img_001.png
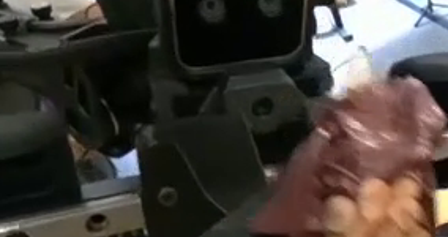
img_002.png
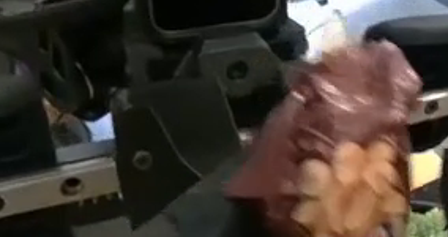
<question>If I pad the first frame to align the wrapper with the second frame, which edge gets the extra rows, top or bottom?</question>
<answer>Bottom</answer>
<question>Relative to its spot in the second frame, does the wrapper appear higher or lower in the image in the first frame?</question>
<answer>Lower</answer>
